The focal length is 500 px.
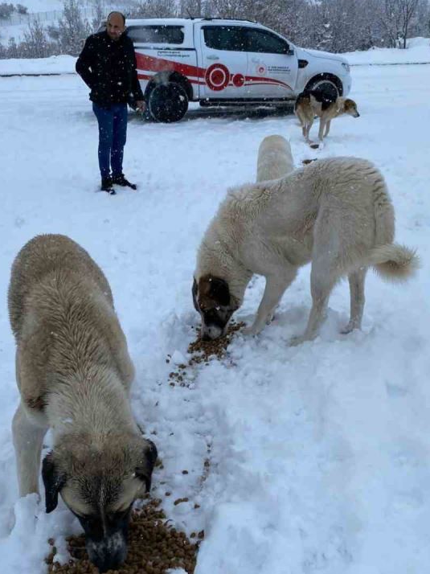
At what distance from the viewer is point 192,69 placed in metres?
13.0

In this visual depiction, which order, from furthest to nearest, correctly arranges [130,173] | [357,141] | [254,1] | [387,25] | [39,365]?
1. [387,25]
2. [254,1]
3. [357,141]
4. [130,173]
5. [39,365]

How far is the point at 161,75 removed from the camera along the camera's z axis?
503 inches

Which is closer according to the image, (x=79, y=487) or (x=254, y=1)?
(x=79, y=487)

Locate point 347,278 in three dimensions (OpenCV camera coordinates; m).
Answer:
(1.27, -0.08, 4.76)

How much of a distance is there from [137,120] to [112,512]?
1250 centimetres

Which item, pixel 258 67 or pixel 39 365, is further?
pixel 258 67

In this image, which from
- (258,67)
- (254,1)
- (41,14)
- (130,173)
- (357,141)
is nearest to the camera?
(130,173)

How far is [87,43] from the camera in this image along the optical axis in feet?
25.1

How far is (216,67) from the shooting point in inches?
519

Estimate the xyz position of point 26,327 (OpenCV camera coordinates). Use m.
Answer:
(-1.18, 0.25, 3.12)

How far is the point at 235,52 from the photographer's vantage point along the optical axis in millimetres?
13296

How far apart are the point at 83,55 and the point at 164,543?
720 cm

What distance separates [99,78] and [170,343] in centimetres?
490

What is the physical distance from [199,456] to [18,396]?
5.56 feet

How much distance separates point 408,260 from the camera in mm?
4180

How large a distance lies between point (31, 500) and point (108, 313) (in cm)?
123

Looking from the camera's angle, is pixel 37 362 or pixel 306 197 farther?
pixel 306 197

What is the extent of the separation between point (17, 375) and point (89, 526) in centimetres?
109

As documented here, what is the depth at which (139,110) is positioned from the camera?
8.24 metres

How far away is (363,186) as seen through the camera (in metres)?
4.30

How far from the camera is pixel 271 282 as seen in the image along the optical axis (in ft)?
15.9

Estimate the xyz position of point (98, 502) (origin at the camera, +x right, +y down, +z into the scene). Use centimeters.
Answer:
(-55, 101, 234)
